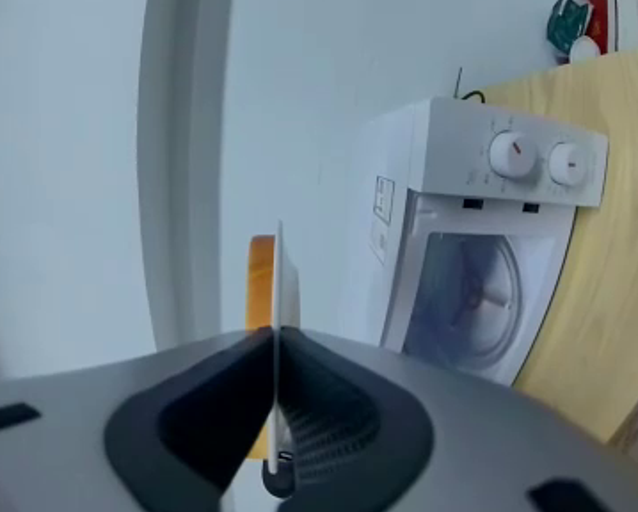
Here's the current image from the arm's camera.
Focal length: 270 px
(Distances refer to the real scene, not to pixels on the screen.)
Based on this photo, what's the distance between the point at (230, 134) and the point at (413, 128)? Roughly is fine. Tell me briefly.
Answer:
Best guess: 23 inches.
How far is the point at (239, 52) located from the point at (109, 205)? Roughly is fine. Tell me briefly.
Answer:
Roughly 22 inches in a straight line.
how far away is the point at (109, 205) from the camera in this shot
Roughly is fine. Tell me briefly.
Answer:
Depth: 22 inches.
